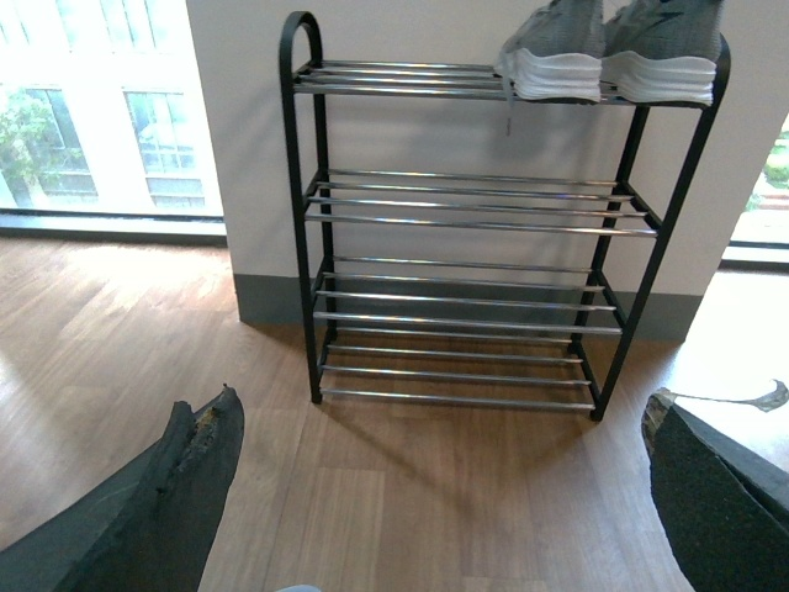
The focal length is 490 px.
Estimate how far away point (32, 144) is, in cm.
138.3
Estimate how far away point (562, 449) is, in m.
0.75
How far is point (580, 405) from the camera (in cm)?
81.5
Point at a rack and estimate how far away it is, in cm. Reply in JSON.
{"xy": [428, 336], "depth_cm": 96.0}
